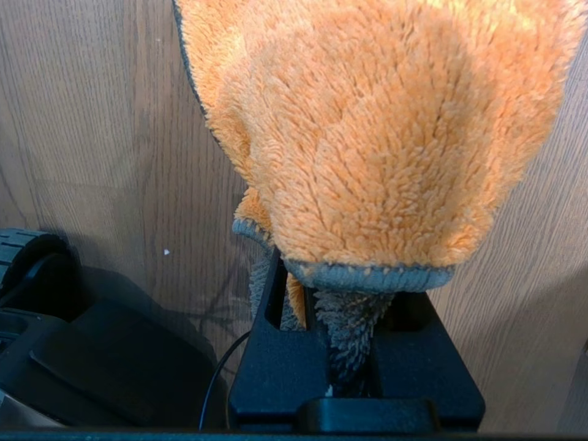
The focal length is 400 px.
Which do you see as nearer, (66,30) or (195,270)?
(66,30)

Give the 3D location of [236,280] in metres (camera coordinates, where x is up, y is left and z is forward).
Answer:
(-0.076, 0.072, 0.503)

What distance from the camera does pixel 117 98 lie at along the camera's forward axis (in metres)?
0.420

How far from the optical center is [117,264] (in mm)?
512

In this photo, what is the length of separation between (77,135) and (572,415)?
750mm

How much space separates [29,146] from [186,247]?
21.0 cm

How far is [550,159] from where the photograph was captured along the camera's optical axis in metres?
0.403

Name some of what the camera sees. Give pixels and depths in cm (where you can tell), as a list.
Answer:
- floor (60, 122): 43.8 cm
- fluffy orange cloth (386, 122)

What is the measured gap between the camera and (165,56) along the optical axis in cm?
39.5

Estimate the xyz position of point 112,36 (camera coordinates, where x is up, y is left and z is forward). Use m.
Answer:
(0.182, 0.179, 0.393)

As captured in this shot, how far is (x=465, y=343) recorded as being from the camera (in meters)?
0.518

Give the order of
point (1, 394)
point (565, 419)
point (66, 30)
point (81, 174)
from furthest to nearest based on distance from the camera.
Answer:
1. point (565, 419)
2. point (81, 174)
3. point (66, 30)
4. point (1, 394)

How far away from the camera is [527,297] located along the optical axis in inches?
18.91

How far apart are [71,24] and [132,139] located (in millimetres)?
122

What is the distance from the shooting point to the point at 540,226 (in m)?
0.437

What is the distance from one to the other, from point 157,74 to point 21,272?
0.255m

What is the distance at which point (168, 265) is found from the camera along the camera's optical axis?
1.657 feet

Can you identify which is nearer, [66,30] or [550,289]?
[66,30]
